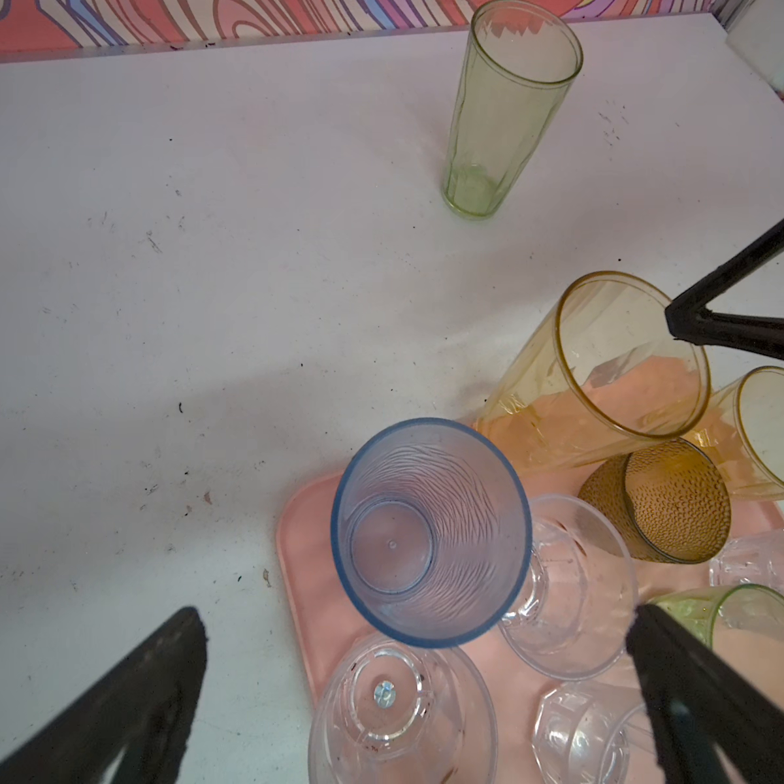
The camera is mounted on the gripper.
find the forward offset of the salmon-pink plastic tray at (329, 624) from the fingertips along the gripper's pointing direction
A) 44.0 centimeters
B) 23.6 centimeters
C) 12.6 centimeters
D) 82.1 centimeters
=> C
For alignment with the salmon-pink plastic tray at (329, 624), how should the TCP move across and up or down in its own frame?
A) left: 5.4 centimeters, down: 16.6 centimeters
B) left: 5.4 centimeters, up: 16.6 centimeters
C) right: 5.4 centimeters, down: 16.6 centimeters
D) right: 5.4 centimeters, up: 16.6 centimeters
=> A
